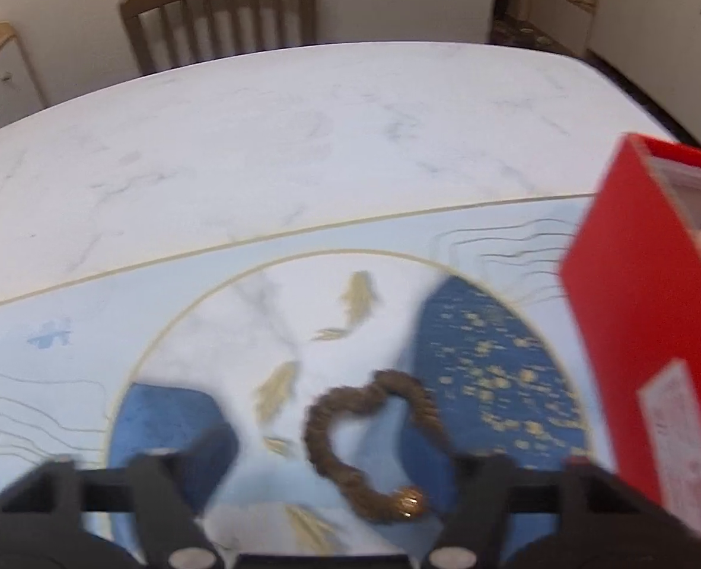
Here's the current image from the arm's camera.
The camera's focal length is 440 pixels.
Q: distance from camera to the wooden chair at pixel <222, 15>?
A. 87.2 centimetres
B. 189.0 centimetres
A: A.
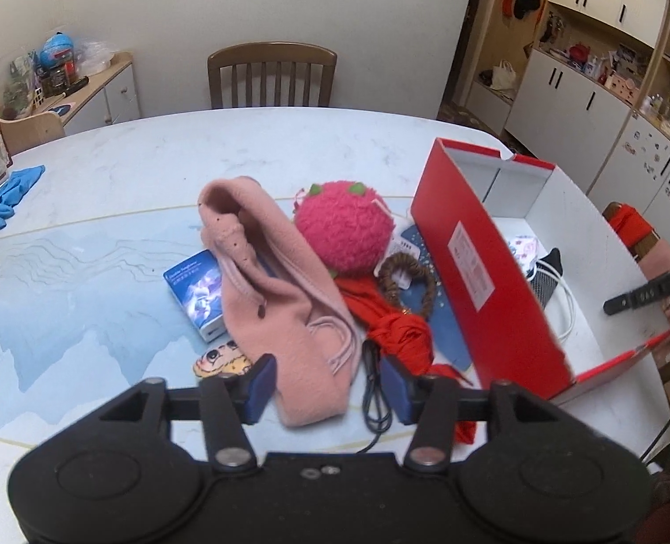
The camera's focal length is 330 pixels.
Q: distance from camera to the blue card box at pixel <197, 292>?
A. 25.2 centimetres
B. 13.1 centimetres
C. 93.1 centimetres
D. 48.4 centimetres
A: A.
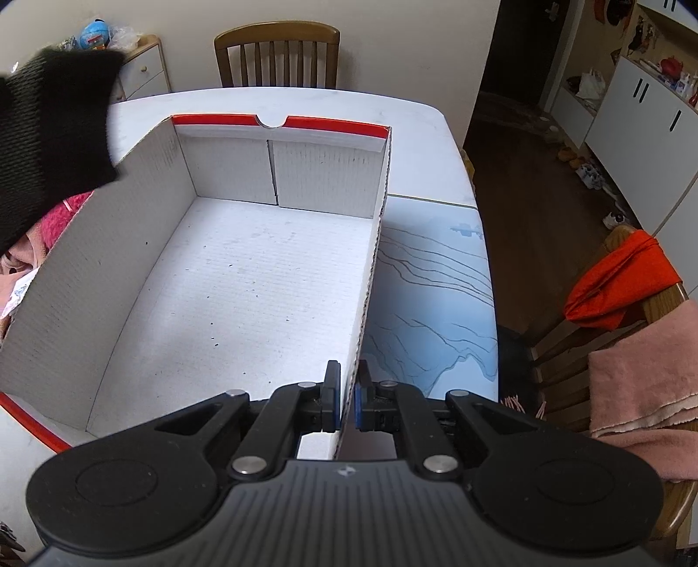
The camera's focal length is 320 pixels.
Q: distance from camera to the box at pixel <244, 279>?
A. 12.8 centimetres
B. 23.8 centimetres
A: B.
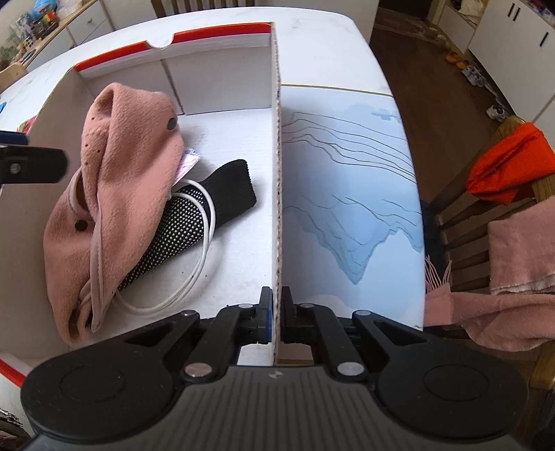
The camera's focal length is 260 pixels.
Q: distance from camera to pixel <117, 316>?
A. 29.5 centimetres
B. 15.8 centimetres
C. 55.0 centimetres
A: B.
